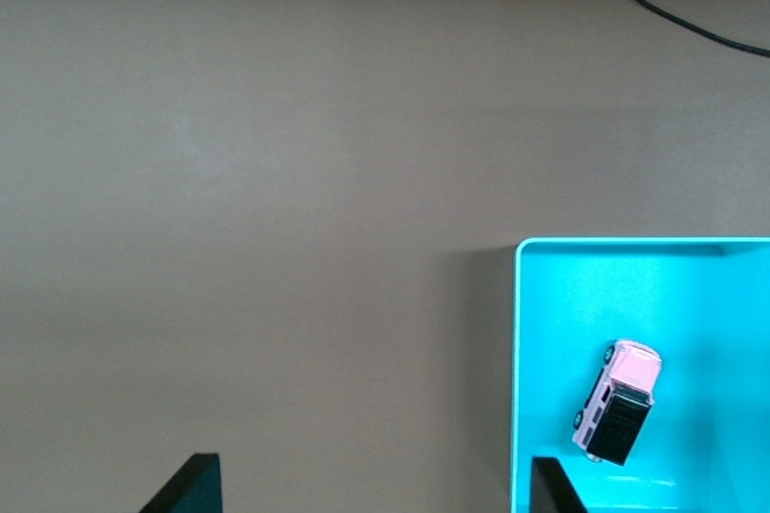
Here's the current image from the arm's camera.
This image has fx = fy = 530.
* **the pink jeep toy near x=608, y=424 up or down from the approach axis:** down
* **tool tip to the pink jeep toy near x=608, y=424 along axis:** 353 mm
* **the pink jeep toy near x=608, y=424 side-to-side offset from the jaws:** 209 mm right
